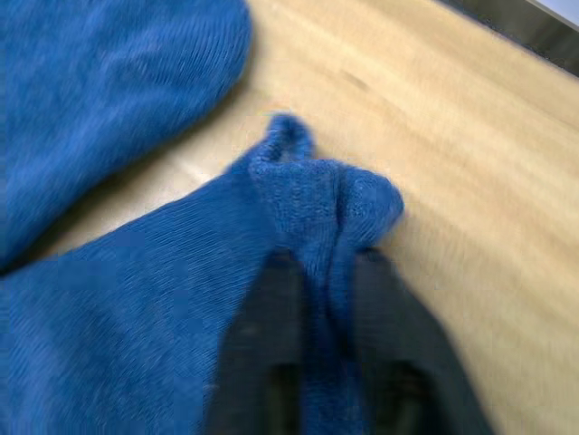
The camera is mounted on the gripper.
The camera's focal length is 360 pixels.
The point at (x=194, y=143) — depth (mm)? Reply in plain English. The camera is 121 mm from the point at (x=194, y=143).
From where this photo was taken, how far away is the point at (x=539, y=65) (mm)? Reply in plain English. Its depth is about 131 mm.
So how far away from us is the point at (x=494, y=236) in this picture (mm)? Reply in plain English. About 115 mm from the camera.
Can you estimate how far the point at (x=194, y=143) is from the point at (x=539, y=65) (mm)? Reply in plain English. 131 mm
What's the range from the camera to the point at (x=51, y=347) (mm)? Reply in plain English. The point at (x=51, y=347) sits about 84 mm away.
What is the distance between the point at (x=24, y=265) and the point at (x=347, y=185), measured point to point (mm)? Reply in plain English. It comes to 99 mm.
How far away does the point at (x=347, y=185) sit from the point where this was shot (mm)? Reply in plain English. About 93 mm.
